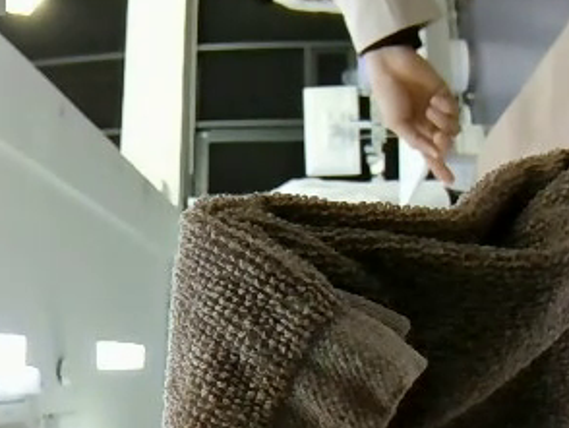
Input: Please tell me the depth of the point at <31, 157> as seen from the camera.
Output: 344.1 cm
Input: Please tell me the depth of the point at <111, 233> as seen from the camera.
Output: 448.6 cm
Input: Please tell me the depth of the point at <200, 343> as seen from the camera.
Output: 10.8 cm
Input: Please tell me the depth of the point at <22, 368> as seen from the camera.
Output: 315.6 cm
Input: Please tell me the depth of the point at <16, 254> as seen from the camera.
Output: 320.8 cm
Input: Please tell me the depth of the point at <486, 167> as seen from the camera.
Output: 111.0 cm
